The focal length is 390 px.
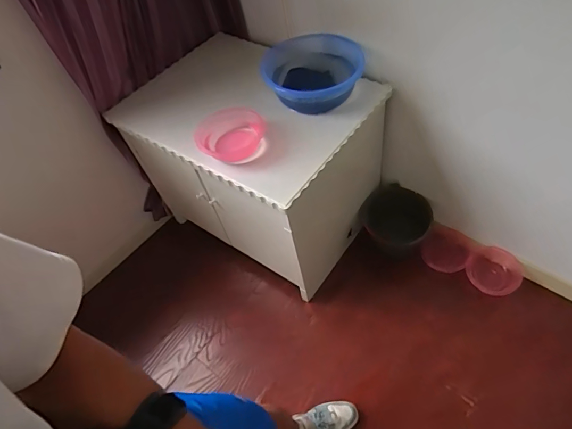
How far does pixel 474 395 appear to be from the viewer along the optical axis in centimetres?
130.6

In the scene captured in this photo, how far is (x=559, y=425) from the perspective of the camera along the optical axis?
4.039 feet

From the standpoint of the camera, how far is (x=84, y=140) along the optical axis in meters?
1.475

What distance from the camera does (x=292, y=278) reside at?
158.4cm

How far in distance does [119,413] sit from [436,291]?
1373 mm

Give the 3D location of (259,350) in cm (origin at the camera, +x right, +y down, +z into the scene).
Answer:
(-9.8, 53.1, 153.3)

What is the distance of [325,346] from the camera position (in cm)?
148.0

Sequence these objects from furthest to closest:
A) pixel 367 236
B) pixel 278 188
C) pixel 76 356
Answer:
pixel 367 236
pixel 278 188
pixel 76 356

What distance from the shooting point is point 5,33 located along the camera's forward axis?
1.146 m

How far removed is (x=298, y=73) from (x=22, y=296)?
1.213 metres

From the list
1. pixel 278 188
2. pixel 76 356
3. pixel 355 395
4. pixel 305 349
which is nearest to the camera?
pixel 76 356

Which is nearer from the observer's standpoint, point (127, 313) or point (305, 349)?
point (305, 349)

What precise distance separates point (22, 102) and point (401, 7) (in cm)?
127.1

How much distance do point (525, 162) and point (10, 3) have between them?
1.768m

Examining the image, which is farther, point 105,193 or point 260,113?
point 105,193

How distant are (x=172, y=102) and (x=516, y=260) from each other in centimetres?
145.1

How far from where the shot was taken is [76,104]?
1.353 metres

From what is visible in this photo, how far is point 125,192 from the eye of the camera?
1.731m

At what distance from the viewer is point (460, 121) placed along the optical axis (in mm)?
1476

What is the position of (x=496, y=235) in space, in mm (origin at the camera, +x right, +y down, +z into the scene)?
(880, 88, 1546)

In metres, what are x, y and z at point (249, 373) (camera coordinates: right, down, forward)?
(-0.134, 0.598, 1.482)

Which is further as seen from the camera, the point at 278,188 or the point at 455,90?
the point at 455,90

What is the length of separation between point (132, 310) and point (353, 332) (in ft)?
3.053
